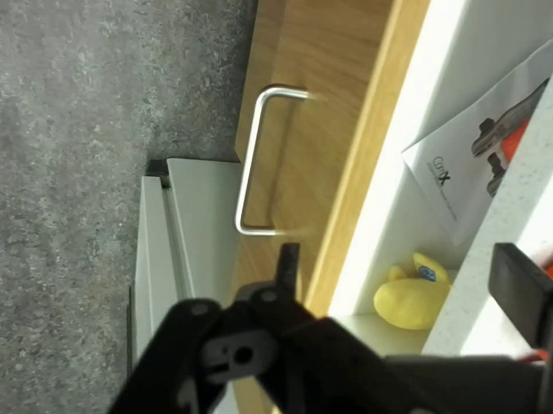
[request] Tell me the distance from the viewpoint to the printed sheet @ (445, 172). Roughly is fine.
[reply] The depth is 38 cm.
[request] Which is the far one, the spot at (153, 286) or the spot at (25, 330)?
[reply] the spot at (25, 330)
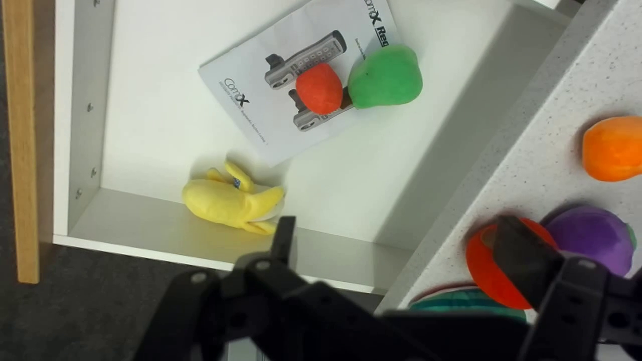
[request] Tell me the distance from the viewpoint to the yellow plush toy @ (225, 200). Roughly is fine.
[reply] The depth is 43 cm.
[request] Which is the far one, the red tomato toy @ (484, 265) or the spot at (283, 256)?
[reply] the red tomato toy @ (484, 265)
